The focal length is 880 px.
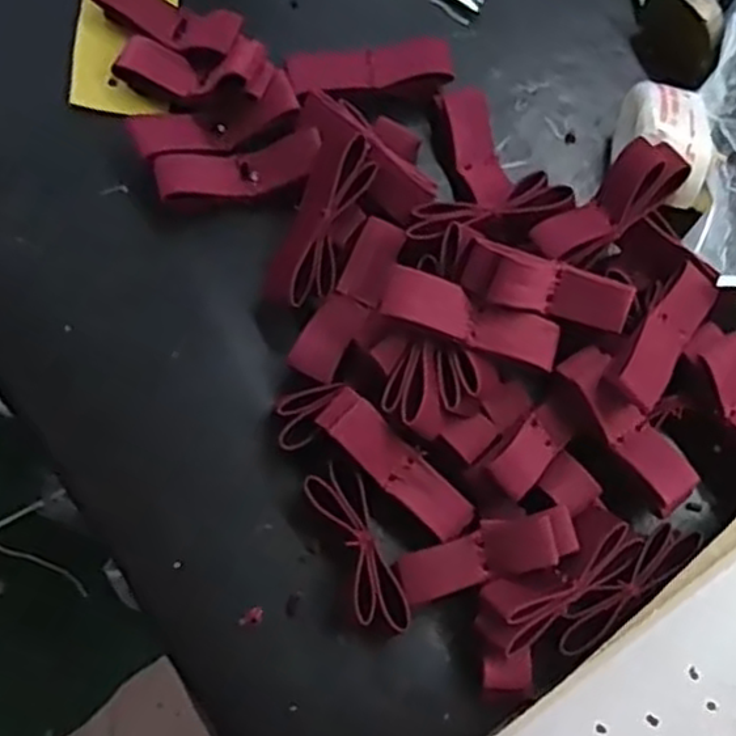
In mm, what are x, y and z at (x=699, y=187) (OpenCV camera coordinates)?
(129, -69, 325)

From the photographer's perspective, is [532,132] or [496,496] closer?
[496,496]

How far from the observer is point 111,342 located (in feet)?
1.129

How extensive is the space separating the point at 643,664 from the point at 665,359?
10.4cm

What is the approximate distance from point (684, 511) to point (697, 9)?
20.3cm

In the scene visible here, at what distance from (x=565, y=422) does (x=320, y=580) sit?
0.106 m

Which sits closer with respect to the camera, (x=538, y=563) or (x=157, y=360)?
(x=538, y=563)

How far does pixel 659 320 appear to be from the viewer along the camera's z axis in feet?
0.997

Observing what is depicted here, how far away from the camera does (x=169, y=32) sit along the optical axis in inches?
14.58

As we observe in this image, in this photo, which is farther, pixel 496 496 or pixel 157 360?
pixel 157 360

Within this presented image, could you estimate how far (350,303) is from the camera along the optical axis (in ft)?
1.096

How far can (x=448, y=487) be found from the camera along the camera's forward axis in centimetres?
31.5

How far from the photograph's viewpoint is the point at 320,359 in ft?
1.061

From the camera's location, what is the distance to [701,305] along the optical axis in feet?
1.017

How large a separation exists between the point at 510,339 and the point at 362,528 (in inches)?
3.27

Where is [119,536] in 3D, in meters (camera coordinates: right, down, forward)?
(-0.084, 0.060, 0.323)

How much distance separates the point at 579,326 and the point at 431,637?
0.123m

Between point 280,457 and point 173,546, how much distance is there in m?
0.048

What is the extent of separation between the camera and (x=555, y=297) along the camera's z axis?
306 mm

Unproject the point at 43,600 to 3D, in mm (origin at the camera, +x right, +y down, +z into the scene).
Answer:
(-345, 256, 1013)

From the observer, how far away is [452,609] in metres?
0.317
